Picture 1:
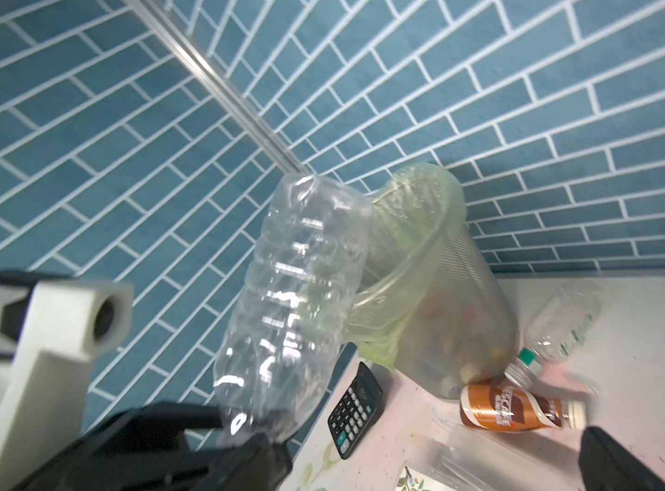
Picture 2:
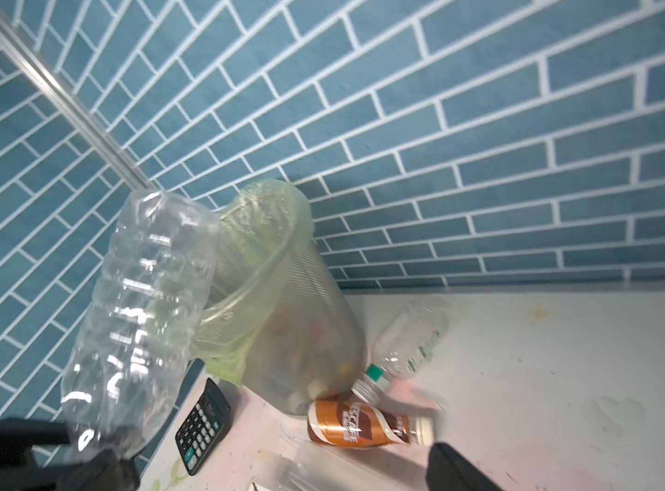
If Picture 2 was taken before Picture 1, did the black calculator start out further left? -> Yes.
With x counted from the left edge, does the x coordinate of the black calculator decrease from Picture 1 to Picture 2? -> Yes.
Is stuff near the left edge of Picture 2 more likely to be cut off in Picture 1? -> No.
